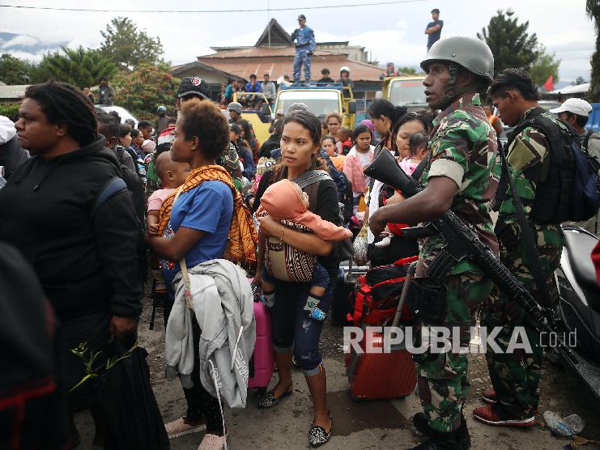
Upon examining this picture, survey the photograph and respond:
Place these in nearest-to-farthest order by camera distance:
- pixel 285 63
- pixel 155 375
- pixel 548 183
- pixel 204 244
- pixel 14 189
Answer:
1. pixel 14 189
2. pixel 204 244
3. pixel 548 183
4. pixel 155 375
5. pixel 285 63

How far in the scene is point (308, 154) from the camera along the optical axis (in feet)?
9.17

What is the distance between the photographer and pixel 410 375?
124 inches

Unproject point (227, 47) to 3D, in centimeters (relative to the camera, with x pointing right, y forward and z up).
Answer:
(-611, 3913, 1507)

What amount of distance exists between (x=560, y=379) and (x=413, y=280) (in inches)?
77.3

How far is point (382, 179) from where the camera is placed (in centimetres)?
249

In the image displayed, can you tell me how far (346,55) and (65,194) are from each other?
1249 inches

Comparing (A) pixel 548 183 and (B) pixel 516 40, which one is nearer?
(A) pixel 548 183

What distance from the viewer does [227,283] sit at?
2.41 meters

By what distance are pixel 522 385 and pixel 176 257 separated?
230 cm

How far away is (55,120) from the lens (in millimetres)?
2069

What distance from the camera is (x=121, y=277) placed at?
210 cm

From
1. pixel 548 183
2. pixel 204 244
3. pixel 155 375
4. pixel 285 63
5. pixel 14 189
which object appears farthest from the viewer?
pixel 285 63

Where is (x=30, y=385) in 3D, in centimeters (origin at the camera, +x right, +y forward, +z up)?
(-49, 83, -29)

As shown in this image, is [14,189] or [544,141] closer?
[14,189]

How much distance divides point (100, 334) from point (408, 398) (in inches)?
86.0

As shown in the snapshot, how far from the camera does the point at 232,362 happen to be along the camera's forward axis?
94.1 inches

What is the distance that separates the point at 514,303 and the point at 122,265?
2.36 metres

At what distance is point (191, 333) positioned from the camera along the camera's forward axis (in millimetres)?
2420

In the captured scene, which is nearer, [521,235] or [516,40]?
[521,235]

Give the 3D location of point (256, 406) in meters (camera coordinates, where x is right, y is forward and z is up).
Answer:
(-0.30, 3.20, -1.26)

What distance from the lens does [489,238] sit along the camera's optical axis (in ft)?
8.16

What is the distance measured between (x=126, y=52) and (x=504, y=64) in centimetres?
4208
